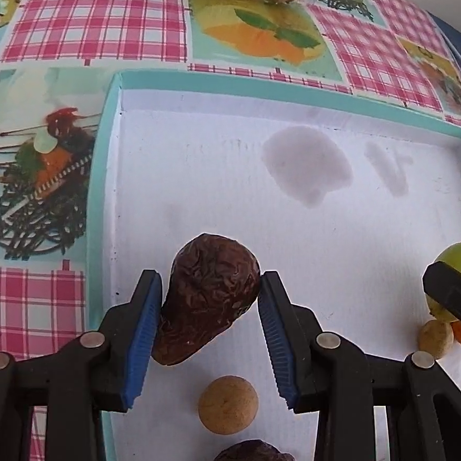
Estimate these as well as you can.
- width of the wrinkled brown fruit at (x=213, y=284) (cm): 2.8
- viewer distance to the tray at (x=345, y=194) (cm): 18.2
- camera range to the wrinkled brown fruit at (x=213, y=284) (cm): 10.6
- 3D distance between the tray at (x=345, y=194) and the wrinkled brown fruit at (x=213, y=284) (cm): 11.5
